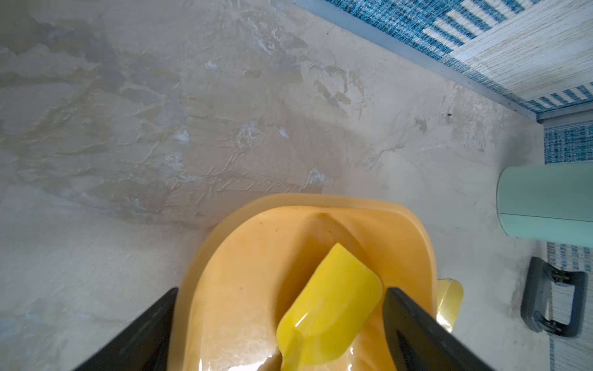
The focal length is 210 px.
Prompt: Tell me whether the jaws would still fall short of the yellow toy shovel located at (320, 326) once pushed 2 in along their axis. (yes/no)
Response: No

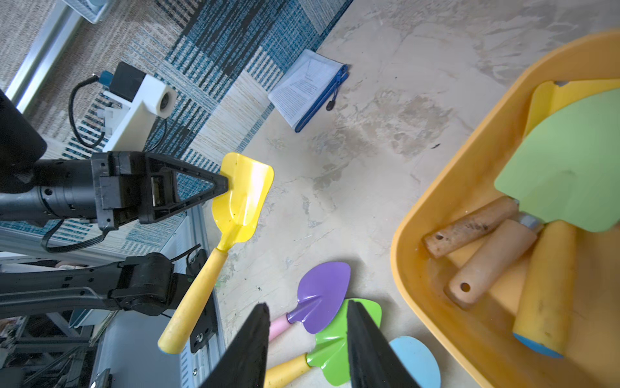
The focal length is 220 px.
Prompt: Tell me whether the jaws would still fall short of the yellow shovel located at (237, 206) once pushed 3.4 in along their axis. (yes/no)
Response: Yes

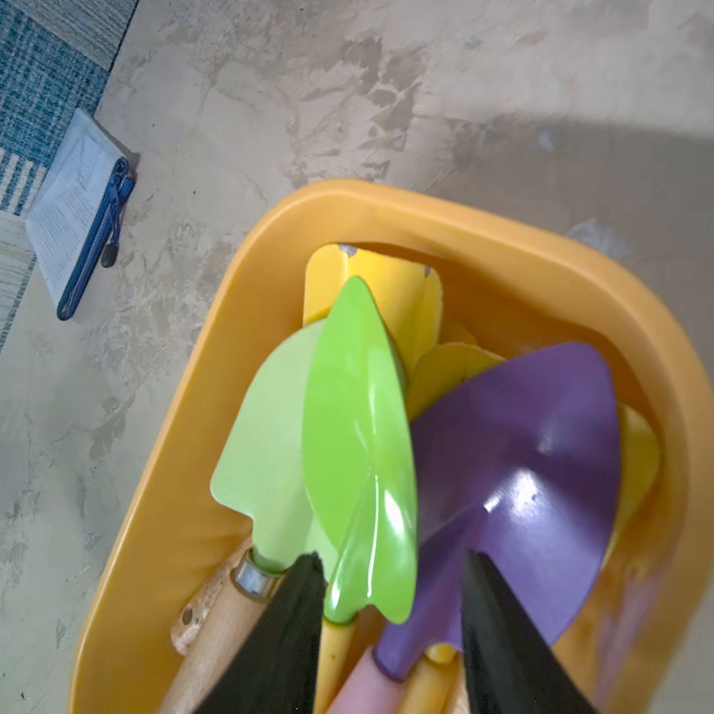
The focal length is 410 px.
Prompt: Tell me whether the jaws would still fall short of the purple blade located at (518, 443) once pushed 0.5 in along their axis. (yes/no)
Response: Yes

